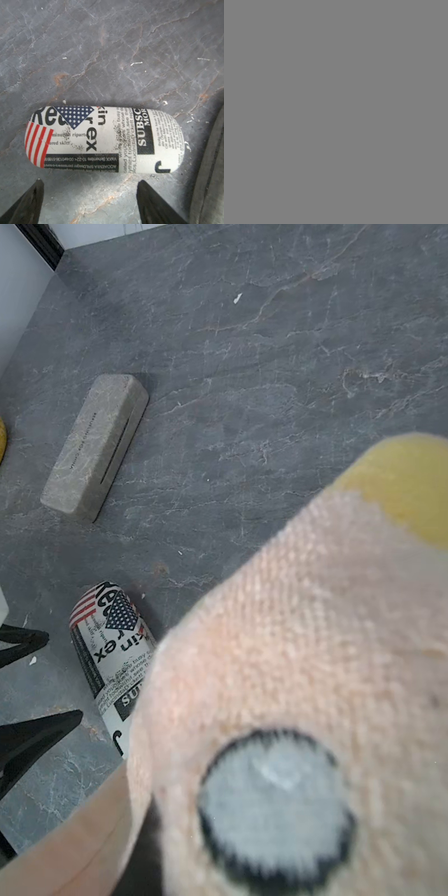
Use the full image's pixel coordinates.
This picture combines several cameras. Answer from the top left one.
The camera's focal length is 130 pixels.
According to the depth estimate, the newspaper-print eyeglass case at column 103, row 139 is 12 centimeters from the camera.
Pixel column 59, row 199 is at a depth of 14 centimeters.
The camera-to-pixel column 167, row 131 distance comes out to 13 centimeters.
